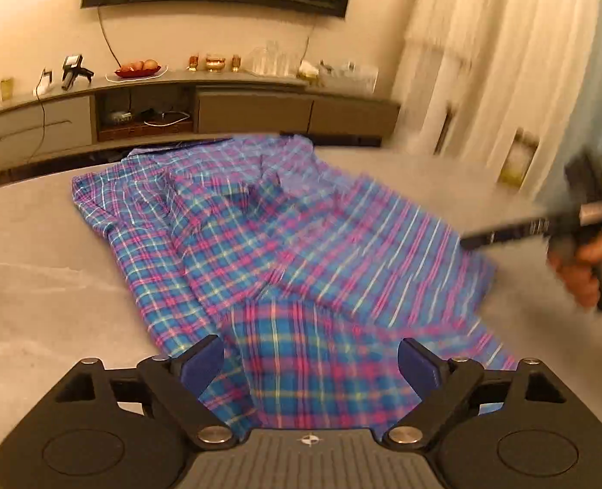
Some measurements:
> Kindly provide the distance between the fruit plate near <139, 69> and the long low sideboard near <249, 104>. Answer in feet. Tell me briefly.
Roughly 2 ft.
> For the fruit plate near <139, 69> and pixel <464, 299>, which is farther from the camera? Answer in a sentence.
The fruit plate near <139, 69> is the more distant one.
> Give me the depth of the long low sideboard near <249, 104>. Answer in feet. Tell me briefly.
Roughly 5 ft from the viewpoint.
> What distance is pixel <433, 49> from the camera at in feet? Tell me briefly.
About 5 ft from the camera.
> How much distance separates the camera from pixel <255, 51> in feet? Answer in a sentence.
It's 5 ft away.
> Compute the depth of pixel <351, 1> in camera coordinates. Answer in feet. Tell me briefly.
Roughly 5 ft.
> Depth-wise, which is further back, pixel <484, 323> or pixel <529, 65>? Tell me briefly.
Pixel <529, 65>.
